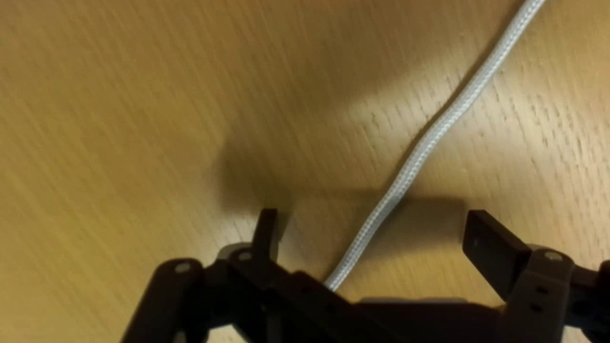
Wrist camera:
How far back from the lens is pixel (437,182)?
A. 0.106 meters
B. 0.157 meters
B

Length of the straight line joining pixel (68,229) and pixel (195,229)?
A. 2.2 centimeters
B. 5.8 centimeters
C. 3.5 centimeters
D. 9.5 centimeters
B

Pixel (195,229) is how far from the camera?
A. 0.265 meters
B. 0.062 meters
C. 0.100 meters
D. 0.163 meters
D

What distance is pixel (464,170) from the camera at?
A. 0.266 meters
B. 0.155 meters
B

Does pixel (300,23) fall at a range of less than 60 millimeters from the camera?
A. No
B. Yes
A

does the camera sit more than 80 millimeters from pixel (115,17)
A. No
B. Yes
B

